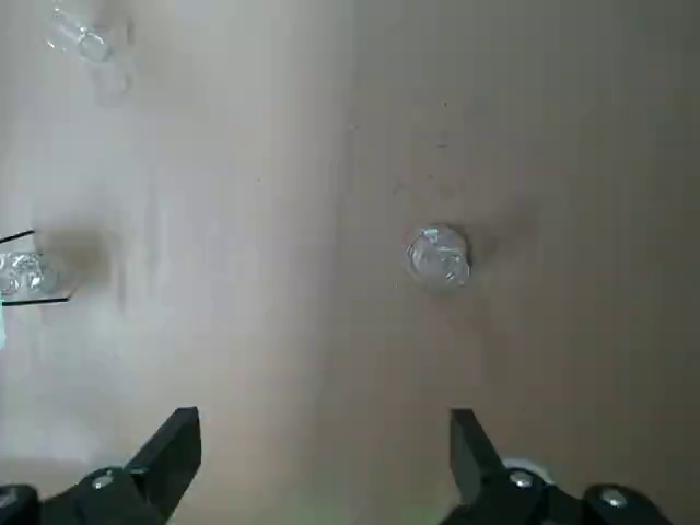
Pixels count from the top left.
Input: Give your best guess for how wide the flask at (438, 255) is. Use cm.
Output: I'd estimate 8.4 centimeters.
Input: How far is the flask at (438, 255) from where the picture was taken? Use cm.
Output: I'd estimate 59.9 centimeters.
